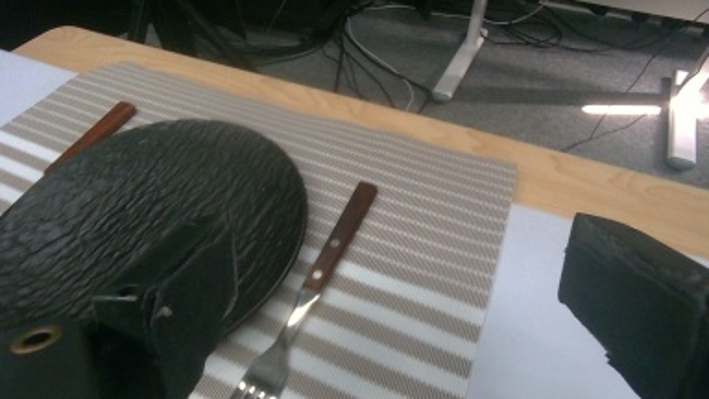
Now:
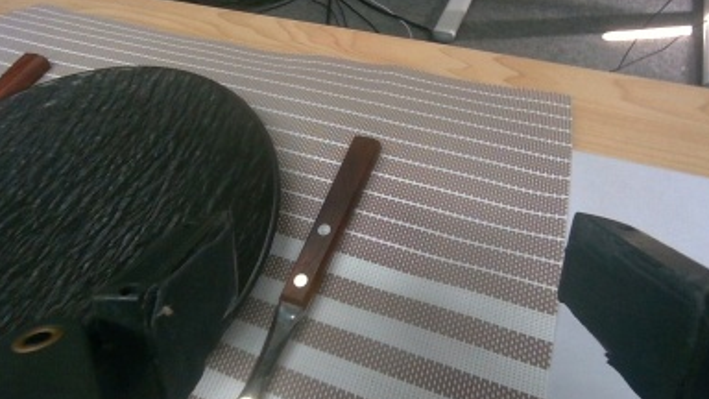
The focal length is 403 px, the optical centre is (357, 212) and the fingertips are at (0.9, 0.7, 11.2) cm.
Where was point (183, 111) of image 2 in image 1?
[239, 154]
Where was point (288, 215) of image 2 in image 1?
[311, 233]
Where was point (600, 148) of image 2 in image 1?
[534, 203]
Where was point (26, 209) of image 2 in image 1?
[124, 214]
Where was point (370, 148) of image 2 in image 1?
[370, 191]
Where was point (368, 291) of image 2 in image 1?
[364, 286]
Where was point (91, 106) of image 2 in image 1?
[172, 145]
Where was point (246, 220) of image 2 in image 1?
[283, 232]
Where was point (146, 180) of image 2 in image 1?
[210, 200]
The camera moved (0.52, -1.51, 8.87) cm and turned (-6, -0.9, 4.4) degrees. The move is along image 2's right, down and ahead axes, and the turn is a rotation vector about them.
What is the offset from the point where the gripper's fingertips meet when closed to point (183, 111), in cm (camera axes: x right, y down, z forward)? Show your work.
In image 1: (239, 154)
Lens distortion: small
Without the rotation = (239, 154) rotated by (6, 0.9, -4.4) degrees = (238, 120)
Parallax in x = 238 - 183 = 55 px
Pixels from centre = 238 - 357 = -119 px
Depth = (focal length * move right - pixels from centre * move ahead) / parallax = (403 * 0.52 - (-119) * 8.87) / 55 = (209.56 - (-1055.53)) / 55 = 1265.09 / 55 = 23.0 cm
Right of the camera = (x - centre x) * depth / focal length = (183 - 357) * 23.0 / 403 = -9.9 cm
Down from the camera = (y - centre y) * depth / focal length = (111 - 212) * 23.0 / 403 = -5.8 cm
From the fingertips = (right, down, depth) - fingertips = (-9.9, -5.8, 23.0) - (0.9, 0.7, 11.2) = (-10.8, -6.5, 11.8) cm
Between the fingers? no
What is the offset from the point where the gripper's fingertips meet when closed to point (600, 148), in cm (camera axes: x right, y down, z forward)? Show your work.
In image 1: (534, 203)
Lens distortion: small
Without the rotation = (534, 203) rotated by (6, 0.9, -4.4) degrees = (540, 146)
Parallax in x = 540 - 600 = -60 px
Pixels from centre = 540 - 357 = 183 px
Depth = (focal length * move right - pixels from centre * move ahead) / parallax = (403 * 0.52 - 183 * 8.87) / (-60) = (209.56 - 1623.21) / (-60) = -1413.65 / (-60) = 23.6 cm
Right of the camera = (x - centre x) * depth / focal length = (600 - 357) * 23.6 / 403 = 14.2 cm
Down from the camera = (y - centre y) * depth / focal length = (148 - 212) * 23.6 / 403 = -3.7 cm
From the fingertips = (right, down, depth) - fingertips = (14.2, -3.7, 23.6) - (0.9, 0.7, 11.2) = (13.3, -4.4, 12.4) cm
Between the fingers? no
